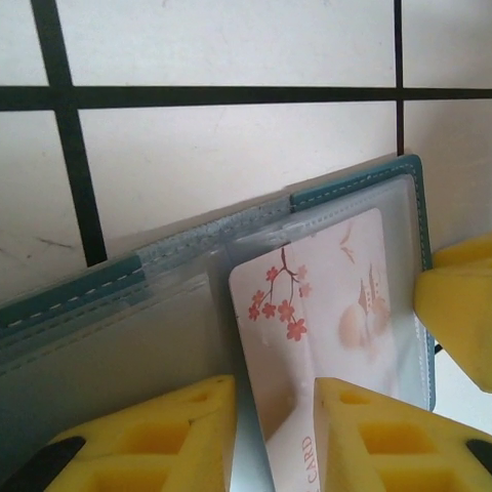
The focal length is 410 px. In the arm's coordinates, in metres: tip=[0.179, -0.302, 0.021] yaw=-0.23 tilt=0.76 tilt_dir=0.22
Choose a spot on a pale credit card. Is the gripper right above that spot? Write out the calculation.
Pale credit card: at (323, 297)
Where the gripper would land: (263, 388)
Gap right in the picture ≈ 0.021 m
Gap up in the picture ≈ 0.018 m
Picture right, in the arm's axes = (cos(yaw), sin(yaw)) = (cos(-0.23), sin(-0.23)) = (0.974, -0.228)
Picture up, in the arm's axes = (-sin(yaw), cos(yaw)) = (0.228, 0.974)
Move = gap right × picture right + gap up × picture up = 0.021 × (0.974, -0.228) + 0.018 × (0.228, 0.974) = (0.025, 0.013) m
Goal = tip + move = (0.179, -0.302) + (0.025, 0.013) = (0.204, -0.289) m
Length of the move = √(0.025² + 0.013²) = 0.028 m
Lined up (within 0.02 m)? 0.028 ≥ 0.02, so no
